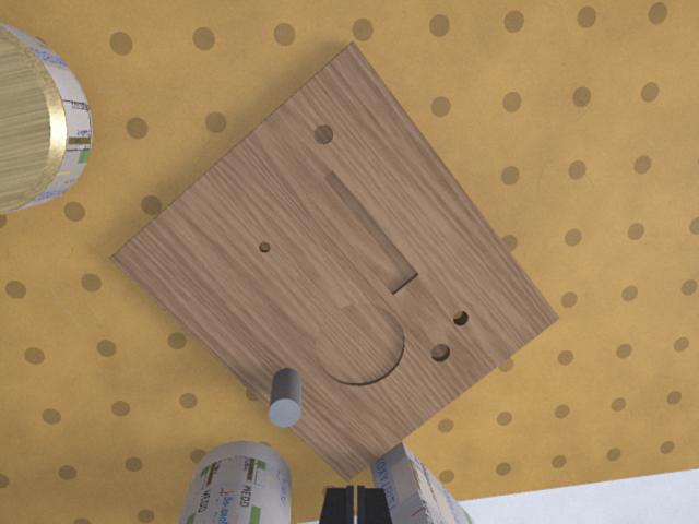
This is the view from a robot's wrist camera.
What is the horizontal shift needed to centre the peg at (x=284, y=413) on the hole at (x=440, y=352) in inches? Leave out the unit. 3.6
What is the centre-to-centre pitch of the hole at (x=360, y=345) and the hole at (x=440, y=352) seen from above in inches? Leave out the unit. 1.9
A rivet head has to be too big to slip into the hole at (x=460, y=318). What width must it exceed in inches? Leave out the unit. 0.4
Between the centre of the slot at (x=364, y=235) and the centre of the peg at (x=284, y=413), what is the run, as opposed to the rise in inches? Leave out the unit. 3.7
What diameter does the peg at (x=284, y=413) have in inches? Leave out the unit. 0.6
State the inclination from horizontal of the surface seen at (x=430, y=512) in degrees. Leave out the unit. 89
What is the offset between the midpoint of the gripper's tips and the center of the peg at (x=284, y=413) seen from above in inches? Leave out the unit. 1.7
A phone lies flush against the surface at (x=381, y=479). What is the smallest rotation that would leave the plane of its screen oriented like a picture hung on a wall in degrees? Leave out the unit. 0
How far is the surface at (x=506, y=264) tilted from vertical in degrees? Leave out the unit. 90
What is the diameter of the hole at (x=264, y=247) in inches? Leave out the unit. 0.2
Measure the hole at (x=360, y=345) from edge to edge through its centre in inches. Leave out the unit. 2.0
